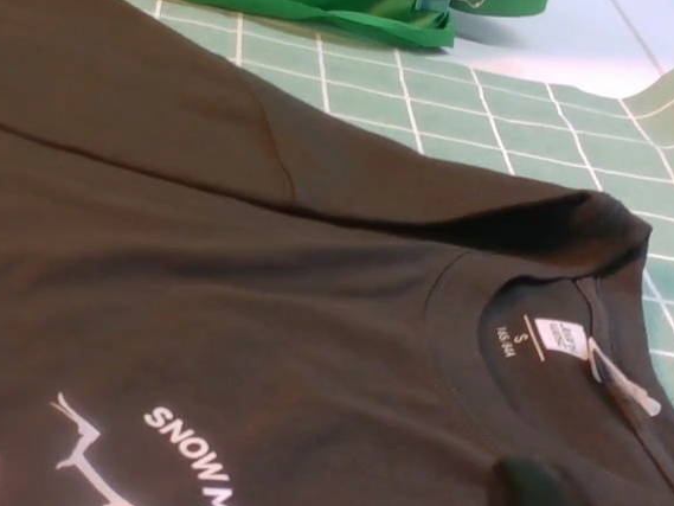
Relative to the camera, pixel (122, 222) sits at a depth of 41.2 cm.
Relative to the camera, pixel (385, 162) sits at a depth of 50.3 cm.
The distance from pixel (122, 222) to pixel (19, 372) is 9.6 cm.
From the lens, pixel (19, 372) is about 33.2 cm away.
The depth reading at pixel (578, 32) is 74.5 cm.
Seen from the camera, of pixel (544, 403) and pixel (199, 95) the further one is pixel (199, 95).
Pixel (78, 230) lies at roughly 40.0 cm from the camera.
